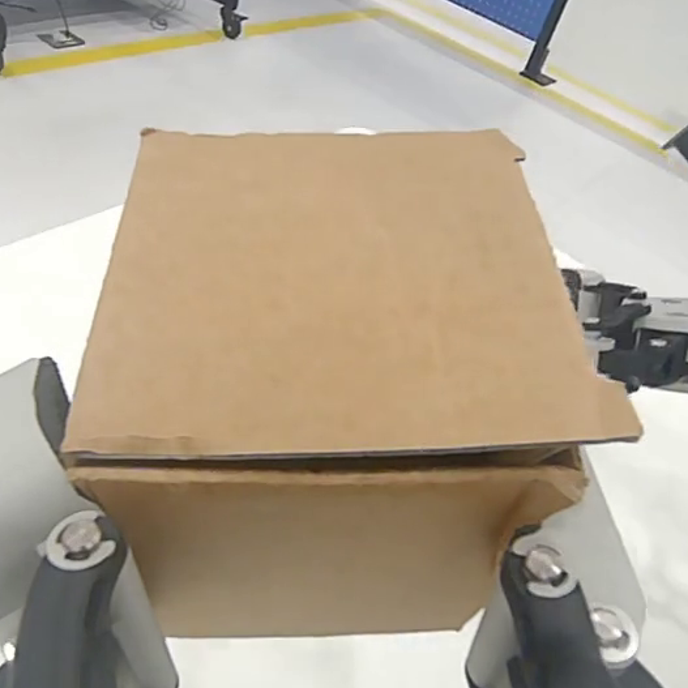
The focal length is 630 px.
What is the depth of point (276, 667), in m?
0.301
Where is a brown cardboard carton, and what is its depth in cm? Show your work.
Location: (329, 324)
Edges: (76, 385), (616, 382)
Size in pixels = √((616 − 76)² + (385 − 382)²) = 540 px
Actual size ≈ 8.4 cm
Distance from the camera = focal length × actual size / size in pixels = 630 × 8.4 / 540 = 9.8 cm
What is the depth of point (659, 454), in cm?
46.7
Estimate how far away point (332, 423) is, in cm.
9.2
